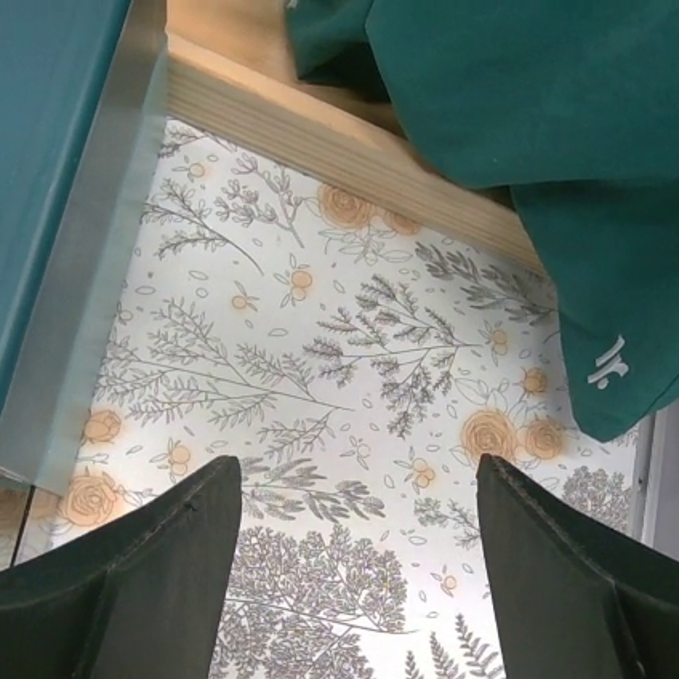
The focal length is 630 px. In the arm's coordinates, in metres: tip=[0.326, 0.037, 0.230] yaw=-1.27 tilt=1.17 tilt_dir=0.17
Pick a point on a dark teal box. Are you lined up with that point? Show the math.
Dark teal box: at (8, 114)
Spot straight below the gripper: (250, 526)
Error right in the image: about -0.104 m
Error up in the image: about 0.118 m
Image right, in the arm's axes = (cos(yaw), sin(yaw)) = (cos(-1.27), sin(-1.27)) = (0.296, -0.955)
Image up, in the arm's axes = (-sin(yaw), cos(yaw)) = (0.955, 0.296)
Move = error right * image right + error up * image up = -0.104 * (0.296, -0.955) + 0.118 * (0.955, 0.296) = (0.082, 0.134) m
Target = tip + move = (0.326, 0.037) + (0.082, 0.134) = (0.408, 0.171) m
Length of the move = sqrt(0.082^2 + 0.134^2) = 0.157 m
Lined up (within 0.02 m)? 0.157 >= 0.02, so no
